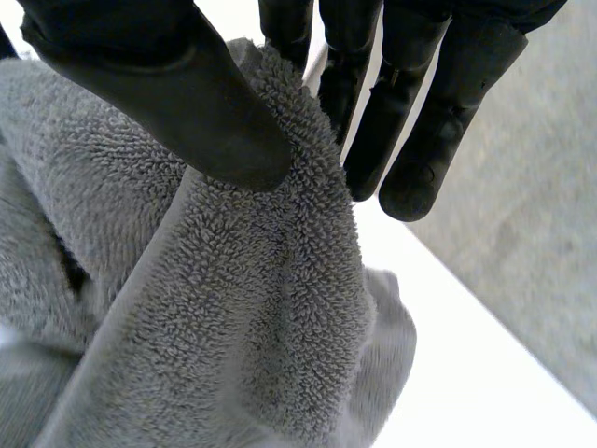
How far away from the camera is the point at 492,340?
0.525 metres

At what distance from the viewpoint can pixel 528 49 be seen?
0.583 metres

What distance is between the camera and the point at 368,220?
0.641m

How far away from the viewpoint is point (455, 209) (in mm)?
647

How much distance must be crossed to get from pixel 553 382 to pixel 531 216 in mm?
241

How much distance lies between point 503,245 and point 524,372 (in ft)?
0.627

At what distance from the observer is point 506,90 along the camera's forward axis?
602mm

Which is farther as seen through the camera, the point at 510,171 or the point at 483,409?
the point at 510,171

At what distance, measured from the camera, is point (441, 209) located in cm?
66.5

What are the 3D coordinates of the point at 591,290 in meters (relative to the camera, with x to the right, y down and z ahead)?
(0.411, 0.097, 0.504)

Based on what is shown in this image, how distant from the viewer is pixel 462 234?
2.081 feet

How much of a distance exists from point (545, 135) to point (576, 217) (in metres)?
0.132

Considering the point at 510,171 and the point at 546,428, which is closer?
the point at 546,428

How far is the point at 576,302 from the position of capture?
0.515 m

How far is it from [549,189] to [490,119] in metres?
0.152

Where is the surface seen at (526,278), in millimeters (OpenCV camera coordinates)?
(356, 89, 560)

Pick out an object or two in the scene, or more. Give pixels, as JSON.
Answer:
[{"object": "towel", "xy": [233, 309]}]
